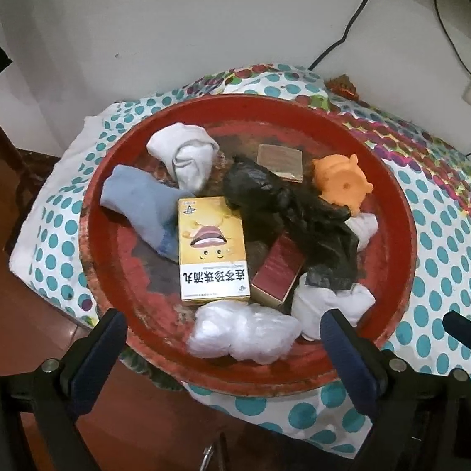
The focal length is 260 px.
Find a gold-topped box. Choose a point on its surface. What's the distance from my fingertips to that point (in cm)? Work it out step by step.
Where the fingertips would meet: pixel (223, 307), depth ≈ 13.1 cm
Gold-topped box: pixel (281, 160), depth ≈ 22.6 cm
Ahead = object depth − fingertip depth = 22.6 − 13.1 = 9.5 cm
Right of the fingertips ≈ 5.4 cm
Down from the fingertips ≈ -10.9 cm
Straight-line distance = √(ahead² + right² + down²) = √(9.5² + 5.4² + (-10.9)²) = 15.4 cm
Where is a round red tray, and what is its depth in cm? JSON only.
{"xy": [397, 225], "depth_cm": 22.8}
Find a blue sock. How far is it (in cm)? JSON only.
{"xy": [140, 204], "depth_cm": 20.4}
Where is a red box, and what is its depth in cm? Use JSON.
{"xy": [276, 274], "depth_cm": 19.2}
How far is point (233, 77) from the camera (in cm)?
35.4
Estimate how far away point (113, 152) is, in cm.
23.7
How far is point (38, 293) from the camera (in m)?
0.366
